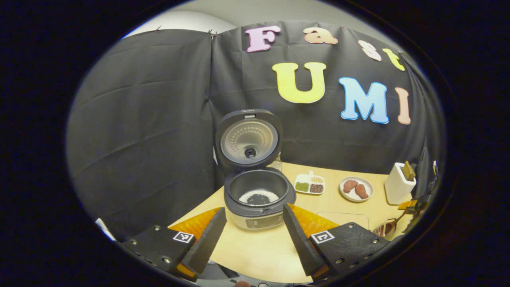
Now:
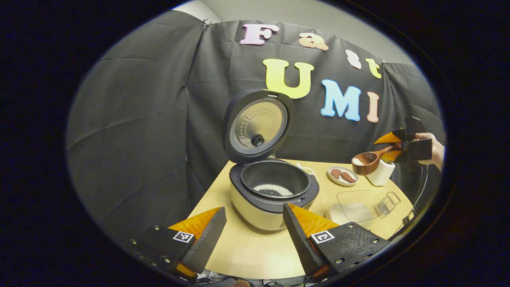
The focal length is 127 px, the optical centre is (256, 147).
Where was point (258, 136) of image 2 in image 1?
[249, 150]
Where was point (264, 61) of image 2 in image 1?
[273, 67]
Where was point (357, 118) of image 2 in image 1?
[385, 120]
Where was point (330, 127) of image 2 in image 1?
[353, 132]
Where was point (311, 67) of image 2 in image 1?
[323, 66]
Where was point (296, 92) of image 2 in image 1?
[309, 96]
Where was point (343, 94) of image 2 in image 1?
[366, 92]
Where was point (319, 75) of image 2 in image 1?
[335, 74]
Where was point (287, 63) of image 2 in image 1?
[296, 65]
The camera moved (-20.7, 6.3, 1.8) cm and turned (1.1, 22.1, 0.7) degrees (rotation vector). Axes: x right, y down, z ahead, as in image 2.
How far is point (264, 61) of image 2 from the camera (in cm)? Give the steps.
In image 1: (273, 67)
Lens distortion: too large to triangulate
Estimated depth ≈ 66.7 cm
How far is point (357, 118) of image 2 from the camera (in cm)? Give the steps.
In image 1: (385, 120)
Lens distortion: too large to triangulate
Estimated depth ≈ 72.3 cm
